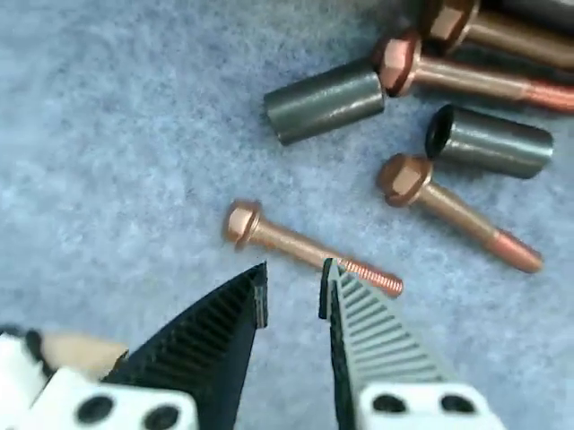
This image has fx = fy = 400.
Input: Of the spot at 41,235 and the spot at 405,345, which is a longer way from the camera?
Output: The spot at 41,235
Input: Estimate the real-world distance between the spot at 75,24 and the spot at 405,345. In centimetres, please.
Output: 13 centimeters
Input: Which of the spot at 374,235 and the spot at 75,24 is the camera farther from?
Output: The spot at 374,235
